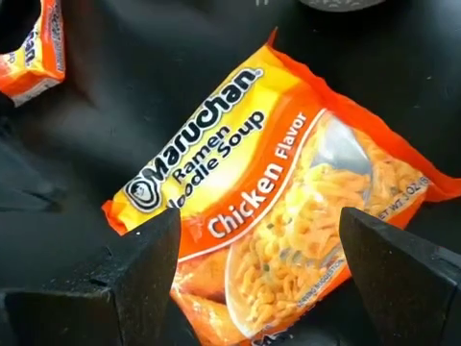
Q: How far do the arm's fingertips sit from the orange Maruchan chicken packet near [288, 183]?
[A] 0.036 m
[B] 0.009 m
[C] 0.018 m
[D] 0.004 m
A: [A]
